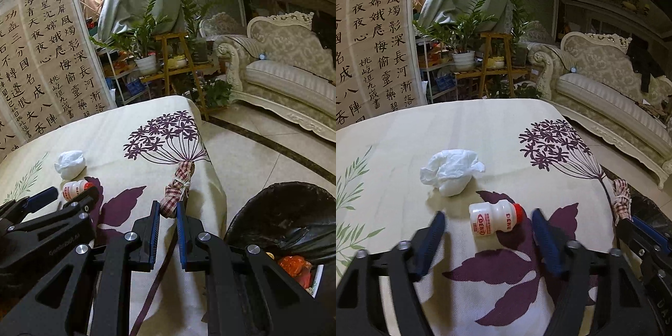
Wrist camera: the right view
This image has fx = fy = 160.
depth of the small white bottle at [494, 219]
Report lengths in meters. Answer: about 0.107m
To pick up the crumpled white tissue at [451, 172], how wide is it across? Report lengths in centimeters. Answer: about 4.7cm
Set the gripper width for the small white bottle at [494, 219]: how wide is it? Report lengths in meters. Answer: about 0.020m
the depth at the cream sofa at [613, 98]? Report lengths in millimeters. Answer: about 885mm
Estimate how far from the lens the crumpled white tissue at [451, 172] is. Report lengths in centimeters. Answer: about 12.6cm
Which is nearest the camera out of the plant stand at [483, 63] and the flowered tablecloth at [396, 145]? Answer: the flowered tablecloth
